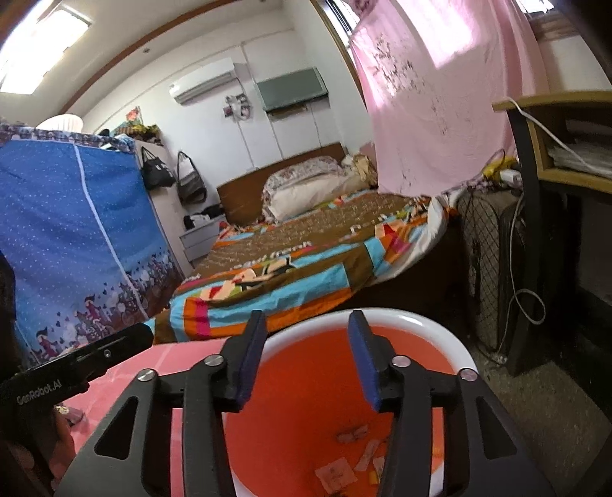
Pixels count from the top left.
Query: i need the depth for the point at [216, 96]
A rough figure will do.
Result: Approximately 212 centimetres.
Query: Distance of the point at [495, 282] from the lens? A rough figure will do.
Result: Approximately 45 centimetres.
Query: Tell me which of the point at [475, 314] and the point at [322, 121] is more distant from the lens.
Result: The point at [322, 121].
